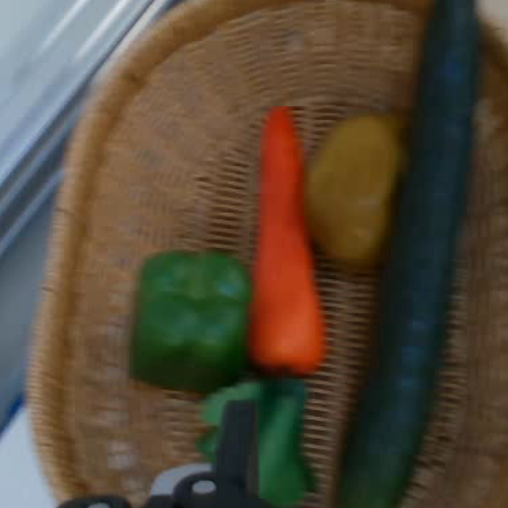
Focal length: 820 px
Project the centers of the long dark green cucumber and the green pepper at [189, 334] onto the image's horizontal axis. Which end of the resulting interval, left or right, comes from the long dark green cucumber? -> right
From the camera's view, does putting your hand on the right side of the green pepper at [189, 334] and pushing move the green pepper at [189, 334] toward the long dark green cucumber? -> no
